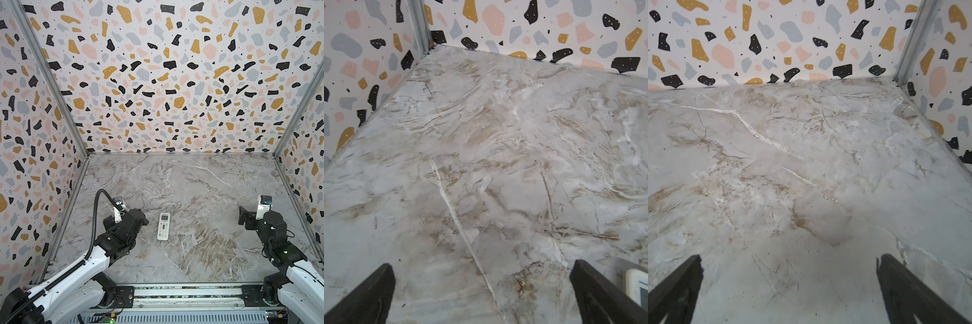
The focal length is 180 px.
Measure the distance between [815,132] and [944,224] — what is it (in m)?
0.243

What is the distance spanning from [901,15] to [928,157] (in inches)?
13.48

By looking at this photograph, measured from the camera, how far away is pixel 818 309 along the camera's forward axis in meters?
0.202

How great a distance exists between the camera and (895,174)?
0.319 meters

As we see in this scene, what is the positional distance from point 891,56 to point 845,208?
1.476 ft

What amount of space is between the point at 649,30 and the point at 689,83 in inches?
5.35

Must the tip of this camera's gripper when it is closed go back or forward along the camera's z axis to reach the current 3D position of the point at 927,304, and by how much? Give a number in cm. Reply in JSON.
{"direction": "back", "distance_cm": 2.6}

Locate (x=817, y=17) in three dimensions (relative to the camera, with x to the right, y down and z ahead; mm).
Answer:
(15, -326, 439)

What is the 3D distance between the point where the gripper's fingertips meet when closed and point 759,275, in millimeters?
154

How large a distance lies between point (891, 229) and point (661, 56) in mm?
643

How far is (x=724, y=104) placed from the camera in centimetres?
43.0

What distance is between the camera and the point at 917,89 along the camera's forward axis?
0.516 m

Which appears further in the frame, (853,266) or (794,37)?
(794,37)

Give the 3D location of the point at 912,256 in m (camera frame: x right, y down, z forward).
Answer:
(0.125, 0.109, 0.243)

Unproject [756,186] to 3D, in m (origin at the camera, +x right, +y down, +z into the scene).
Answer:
(-0.089, 0.038, 0.292)

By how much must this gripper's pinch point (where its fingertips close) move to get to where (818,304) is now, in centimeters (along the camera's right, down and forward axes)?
(2.0, 9.7, 11.0)

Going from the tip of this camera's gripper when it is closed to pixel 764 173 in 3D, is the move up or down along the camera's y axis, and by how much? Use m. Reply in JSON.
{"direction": "up", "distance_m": 0.031}

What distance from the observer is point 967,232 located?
26.6 centimetres

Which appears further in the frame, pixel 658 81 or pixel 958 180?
pixel 658 81

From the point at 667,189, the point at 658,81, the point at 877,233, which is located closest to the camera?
the point at 877,233

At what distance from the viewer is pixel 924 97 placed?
494 millimetres

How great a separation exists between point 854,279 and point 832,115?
0.966ft

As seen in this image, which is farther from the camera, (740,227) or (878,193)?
(878,193)

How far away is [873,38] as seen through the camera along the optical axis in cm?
48.9

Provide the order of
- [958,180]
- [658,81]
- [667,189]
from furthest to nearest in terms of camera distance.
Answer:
[658,81]
[958,180]
[667,189]

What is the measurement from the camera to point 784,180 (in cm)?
30.1

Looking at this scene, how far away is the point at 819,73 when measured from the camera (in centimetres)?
53.3
